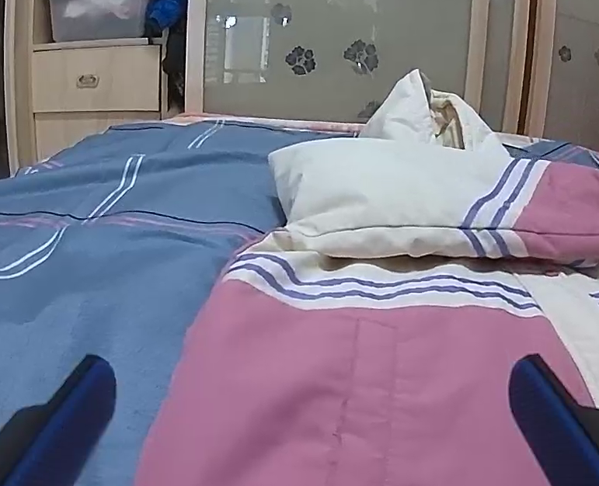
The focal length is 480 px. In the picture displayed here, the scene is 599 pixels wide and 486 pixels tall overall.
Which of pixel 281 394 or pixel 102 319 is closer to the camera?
pixel 281 394

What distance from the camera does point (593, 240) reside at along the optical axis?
388 millimetres

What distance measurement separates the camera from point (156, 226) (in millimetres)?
443

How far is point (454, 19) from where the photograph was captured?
120.5 cm

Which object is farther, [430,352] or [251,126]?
[251,126]

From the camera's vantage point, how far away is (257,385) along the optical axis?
232mm

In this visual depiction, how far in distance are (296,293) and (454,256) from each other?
0.161 metres

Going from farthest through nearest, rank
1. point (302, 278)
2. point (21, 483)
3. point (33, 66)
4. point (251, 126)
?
point (33, 66) > point (251, 126) > point (302, 278) > point (21, 483)

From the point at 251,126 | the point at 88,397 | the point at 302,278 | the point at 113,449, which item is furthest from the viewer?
the point at 251,126

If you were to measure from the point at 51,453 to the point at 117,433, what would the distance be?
0.155 meters

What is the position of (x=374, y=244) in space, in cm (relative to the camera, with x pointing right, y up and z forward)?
(6.0, -0.1, 37.8)

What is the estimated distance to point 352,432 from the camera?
21.8 centimetres

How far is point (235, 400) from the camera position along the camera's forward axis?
0.222 m

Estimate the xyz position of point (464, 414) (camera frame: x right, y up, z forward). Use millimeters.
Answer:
(86, -91, 230)

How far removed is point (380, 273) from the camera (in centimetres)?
36.0

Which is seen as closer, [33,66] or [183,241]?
[183,241]

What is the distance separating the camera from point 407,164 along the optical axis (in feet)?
1.498

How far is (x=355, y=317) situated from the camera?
0.296 metres

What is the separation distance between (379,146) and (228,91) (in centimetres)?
89.2

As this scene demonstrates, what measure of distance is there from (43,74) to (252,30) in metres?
0.689

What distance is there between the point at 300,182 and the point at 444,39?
1.020 meters

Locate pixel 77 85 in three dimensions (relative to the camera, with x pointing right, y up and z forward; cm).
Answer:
(-69.0, 48.1, 130.8)

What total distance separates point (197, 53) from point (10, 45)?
60.4 centimetres
